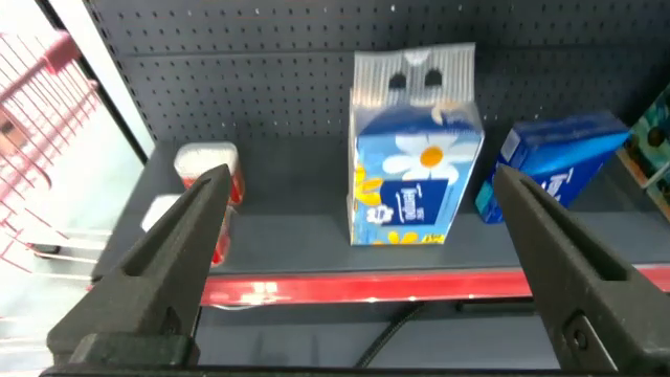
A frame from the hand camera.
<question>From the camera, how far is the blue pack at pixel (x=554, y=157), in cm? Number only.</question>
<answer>43.8</answer>
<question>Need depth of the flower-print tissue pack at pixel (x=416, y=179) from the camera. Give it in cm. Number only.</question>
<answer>39.6</answer>
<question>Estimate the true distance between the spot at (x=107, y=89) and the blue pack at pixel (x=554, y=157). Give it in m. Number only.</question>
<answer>0.713</answer>
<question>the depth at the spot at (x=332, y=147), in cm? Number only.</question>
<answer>64.1</answer>
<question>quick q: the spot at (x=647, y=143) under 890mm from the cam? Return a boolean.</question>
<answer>true</answer>
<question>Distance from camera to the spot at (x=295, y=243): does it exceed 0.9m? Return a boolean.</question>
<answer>false</answer>
